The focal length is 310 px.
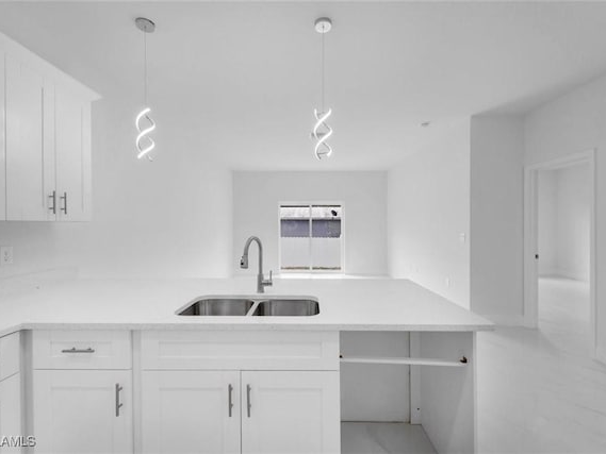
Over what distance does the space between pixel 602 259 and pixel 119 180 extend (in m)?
4.57

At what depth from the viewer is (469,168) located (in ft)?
12.6

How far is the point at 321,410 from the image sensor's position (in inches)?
53.4

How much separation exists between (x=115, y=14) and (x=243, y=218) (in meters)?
5.62

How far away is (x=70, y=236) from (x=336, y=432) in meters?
2.47

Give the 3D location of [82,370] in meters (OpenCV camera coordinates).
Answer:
(-0.96, 0.63, 1.36)

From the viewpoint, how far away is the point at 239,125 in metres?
4.02

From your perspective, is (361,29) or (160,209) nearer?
(361,29)

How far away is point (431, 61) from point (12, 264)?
328 cm

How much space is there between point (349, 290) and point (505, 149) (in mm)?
3166

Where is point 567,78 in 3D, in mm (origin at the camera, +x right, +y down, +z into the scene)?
(2400, -1354, 2834)

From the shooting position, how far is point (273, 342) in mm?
1360

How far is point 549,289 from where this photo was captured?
20.2ft

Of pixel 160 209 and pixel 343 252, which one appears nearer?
pixel 160 209

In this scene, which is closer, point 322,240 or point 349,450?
point 349,450

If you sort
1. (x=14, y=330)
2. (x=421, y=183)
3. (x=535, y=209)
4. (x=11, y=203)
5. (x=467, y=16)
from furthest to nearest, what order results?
(x=421, y=183), (x=535, y=209), (x=467, y=16), (x=11, y=203), (x=14, y=330)

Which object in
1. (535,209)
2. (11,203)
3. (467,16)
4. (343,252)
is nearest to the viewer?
(11,203)

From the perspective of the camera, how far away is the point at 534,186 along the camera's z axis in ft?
12.3

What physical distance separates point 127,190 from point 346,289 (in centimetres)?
255

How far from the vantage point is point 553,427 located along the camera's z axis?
6.67ft

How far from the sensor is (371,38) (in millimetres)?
2096

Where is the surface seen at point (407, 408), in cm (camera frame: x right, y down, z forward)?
(64, 112, 192)

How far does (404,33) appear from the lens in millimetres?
2044
